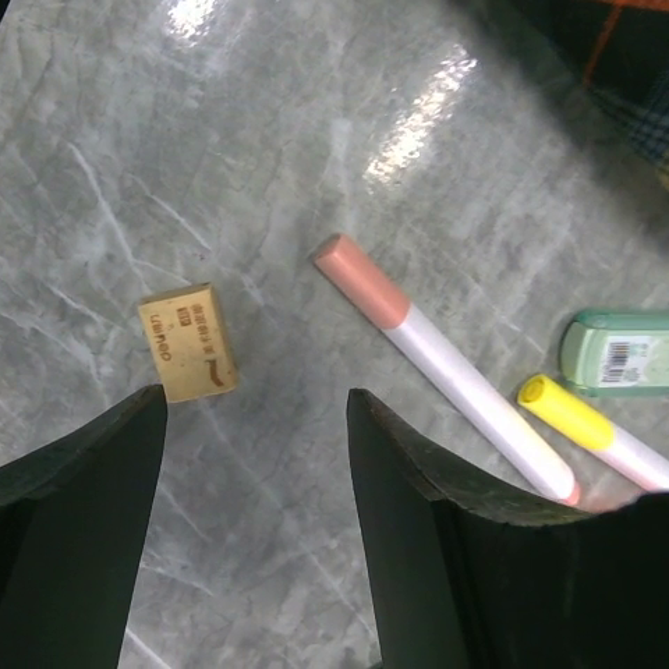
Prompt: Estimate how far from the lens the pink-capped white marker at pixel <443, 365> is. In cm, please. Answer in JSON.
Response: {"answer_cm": 17.2}

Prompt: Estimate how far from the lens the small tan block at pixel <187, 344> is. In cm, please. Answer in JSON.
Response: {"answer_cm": 16.3}

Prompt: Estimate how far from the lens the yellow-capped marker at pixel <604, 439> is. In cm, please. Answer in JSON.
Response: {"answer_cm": 18.1}

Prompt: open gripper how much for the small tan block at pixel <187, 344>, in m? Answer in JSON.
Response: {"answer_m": 0.023}

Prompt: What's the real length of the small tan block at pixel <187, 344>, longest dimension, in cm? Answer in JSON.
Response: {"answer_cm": 3.4}

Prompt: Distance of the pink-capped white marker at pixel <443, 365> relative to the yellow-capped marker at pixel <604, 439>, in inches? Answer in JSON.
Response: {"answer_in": 2.5}

